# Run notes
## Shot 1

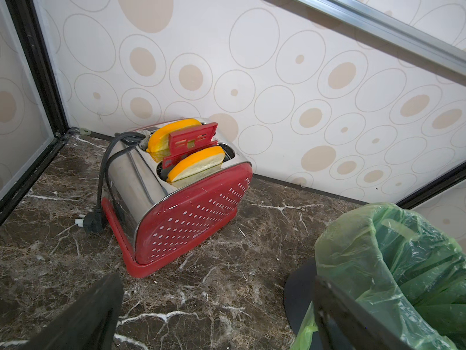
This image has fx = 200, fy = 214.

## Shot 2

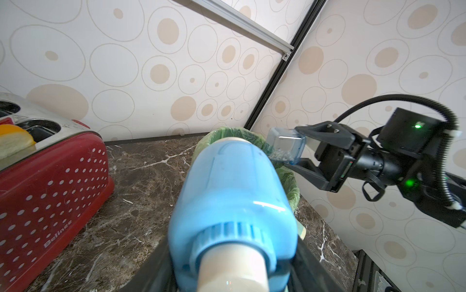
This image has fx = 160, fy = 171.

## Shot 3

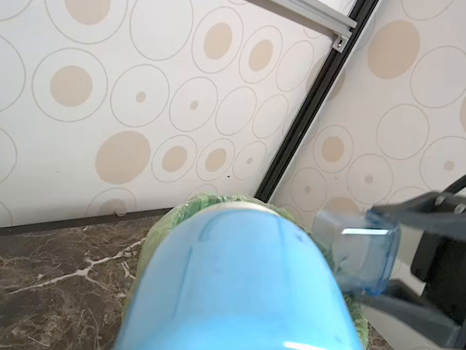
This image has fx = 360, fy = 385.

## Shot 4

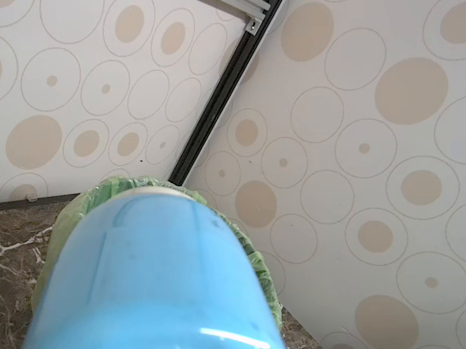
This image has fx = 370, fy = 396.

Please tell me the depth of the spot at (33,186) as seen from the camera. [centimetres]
Roughly 63.7 cm.
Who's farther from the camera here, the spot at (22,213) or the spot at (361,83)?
The spot at (361,83).
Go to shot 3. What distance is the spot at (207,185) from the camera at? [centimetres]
Roughly 84.5 cm.
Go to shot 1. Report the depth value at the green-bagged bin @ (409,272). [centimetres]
Roughly 37.1 cm.
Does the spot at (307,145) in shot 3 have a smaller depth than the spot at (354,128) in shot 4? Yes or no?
No.
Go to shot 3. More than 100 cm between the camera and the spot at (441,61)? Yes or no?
No.
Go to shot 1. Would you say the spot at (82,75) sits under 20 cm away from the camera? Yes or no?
No.
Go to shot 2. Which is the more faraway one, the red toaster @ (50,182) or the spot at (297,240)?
The red toaster @ (50,182).
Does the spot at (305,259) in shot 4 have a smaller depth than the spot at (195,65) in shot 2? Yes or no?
No.
